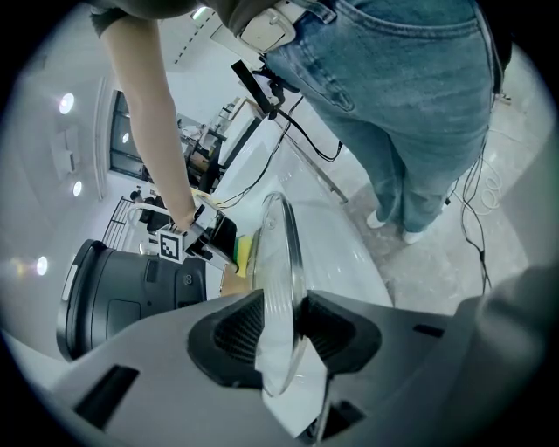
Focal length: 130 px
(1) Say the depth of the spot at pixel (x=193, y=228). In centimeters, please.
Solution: Roughly 22.5 cm.
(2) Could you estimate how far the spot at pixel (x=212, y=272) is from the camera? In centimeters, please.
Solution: Roughly 42.0 cm.
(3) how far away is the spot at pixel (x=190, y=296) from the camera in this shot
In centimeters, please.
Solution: Roughly 43.3 cm.
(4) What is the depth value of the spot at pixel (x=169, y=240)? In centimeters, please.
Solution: Roughly 21.9 cm.
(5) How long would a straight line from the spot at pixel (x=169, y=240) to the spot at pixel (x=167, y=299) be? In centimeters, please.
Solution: Roughly 35.5 cm.
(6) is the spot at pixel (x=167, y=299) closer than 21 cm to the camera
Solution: No.
